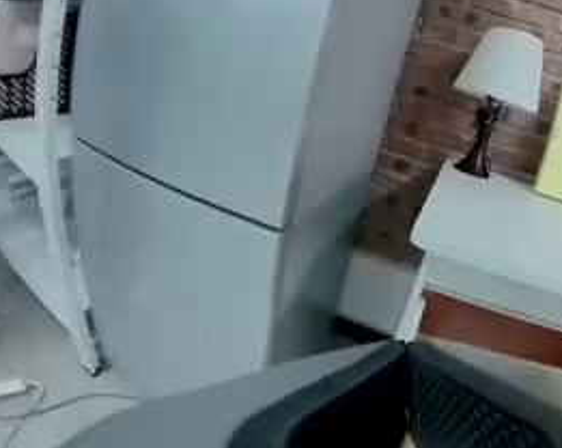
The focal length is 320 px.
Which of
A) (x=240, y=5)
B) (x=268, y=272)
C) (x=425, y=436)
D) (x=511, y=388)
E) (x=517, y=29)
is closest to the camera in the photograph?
(x=511, y=388)

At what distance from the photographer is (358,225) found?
3.466 feet

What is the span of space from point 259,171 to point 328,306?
668 mm

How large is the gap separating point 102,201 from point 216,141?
339mm

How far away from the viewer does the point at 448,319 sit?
47.5 cm

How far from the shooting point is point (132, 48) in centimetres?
49.5

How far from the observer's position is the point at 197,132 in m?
0.472

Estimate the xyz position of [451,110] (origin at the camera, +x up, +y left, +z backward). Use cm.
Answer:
(32.7, -47.0, -79.9)

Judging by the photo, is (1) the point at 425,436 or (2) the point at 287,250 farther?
(2) the point at 287,250

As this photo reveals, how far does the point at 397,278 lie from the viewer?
1.043 m

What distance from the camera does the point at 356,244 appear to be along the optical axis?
3.626 ft

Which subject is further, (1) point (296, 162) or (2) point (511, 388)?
(1) point (296, 162)

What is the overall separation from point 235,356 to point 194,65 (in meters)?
0.488

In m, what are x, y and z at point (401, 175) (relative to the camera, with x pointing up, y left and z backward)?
(0.149, -0.365, -0.945)

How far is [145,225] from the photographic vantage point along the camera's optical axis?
0.602 meters

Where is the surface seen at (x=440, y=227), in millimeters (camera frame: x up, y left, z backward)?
(-8, -212, -403)

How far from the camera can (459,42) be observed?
0.720 meters

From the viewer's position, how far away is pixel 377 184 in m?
0.996

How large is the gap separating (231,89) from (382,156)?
0.657 m

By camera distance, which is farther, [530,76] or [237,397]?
[530,76]

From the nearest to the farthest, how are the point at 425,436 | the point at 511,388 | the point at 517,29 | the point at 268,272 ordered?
the point at 511,388 < the point at 425,436 < the point at 268,272 < the point at 517,29

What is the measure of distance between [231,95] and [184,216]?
0.209 metres

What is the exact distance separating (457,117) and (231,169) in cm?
68.9
